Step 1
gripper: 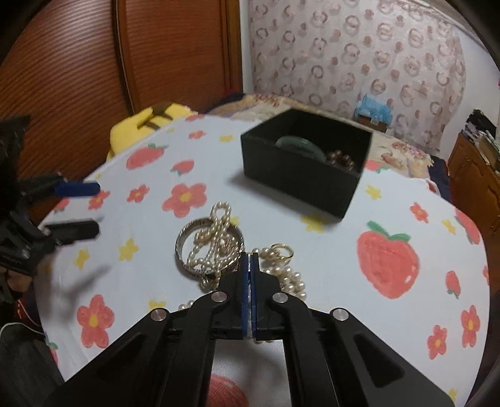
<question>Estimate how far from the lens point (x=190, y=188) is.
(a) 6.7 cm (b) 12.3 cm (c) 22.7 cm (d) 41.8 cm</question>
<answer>c</answer>
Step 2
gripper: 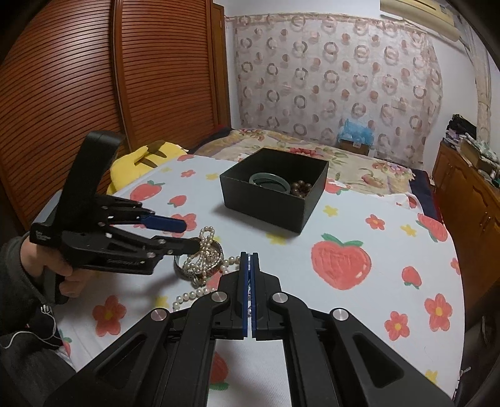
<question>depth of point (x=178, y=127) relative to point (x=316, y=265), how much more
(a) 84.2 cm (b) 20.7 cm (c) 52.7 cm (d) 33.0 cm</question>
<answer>a</answer>
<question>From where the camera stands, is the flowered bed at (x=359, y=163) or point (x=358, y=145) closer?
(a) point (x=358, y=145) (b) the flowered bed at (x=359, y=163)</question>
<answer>b</answer>
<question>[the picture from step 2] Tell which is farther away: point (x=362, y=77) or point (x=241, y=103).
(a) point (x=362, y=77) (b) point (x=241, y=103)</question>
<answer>b</answer>
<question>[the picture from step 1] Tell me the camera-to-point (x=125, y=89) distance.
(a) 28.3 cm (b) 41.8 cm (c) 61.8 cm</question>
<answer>c</answer>
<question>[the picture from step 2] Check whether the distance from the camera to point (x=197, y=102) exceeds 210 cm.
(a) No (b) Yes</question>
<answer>a</answer>
